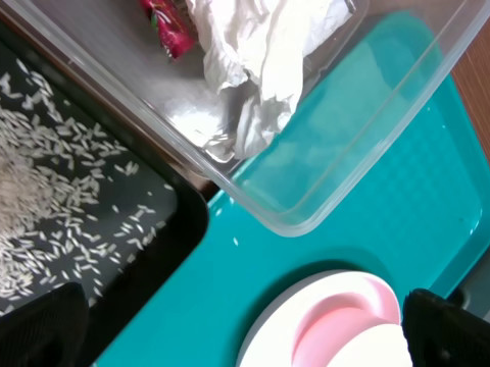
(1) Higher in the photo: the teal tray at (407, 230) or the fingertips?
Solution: the teal tray at (407, 230)
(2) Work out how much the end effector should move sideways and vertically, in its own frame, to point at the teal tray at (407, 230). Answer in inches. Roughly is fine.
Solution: right 7 in / down 5 in
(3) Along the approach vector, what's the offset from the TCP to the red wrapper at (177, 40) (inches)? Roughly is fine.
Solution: 5 in
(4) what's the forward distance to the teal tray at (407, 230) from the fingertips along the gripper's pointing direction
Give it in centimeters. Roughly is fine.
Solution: 22 cm
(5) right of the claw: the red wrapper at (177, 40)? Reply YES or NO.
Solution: NO
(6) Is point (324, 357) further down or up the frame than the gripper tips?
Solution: down
